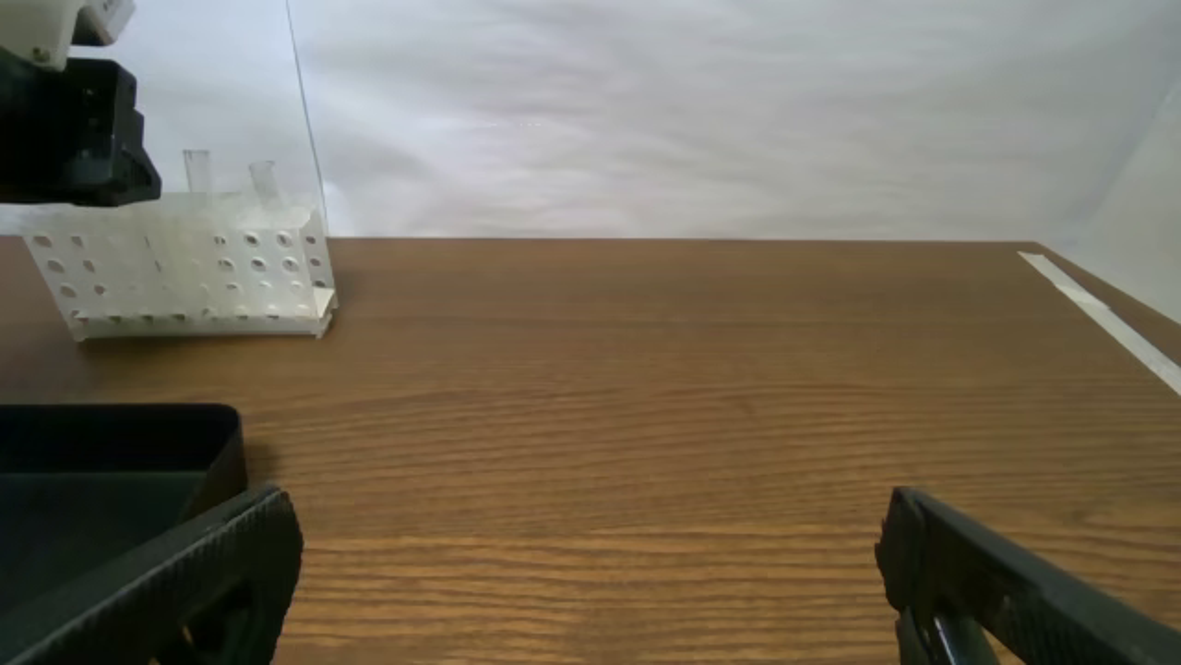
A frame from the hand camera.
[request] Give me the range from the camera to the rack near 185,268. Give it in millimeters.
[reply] ~418 millimeters.
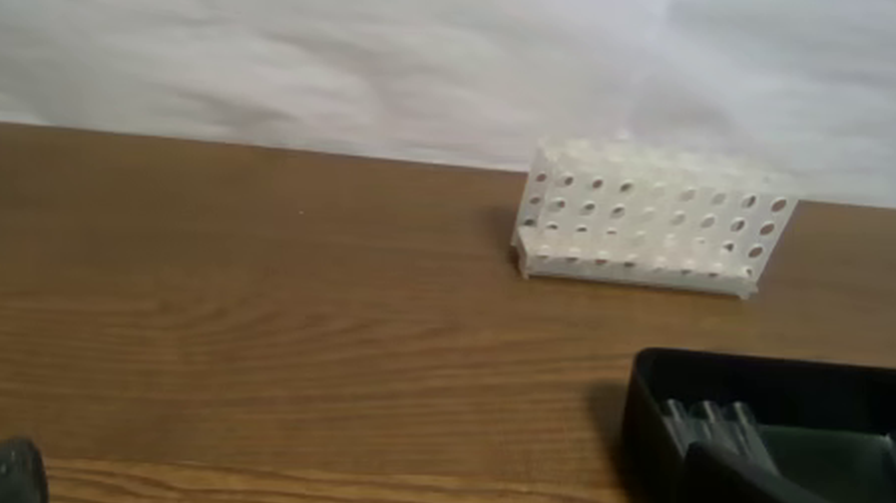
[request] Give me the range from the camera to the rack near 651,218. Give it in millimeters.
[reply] ~461 millimeters.
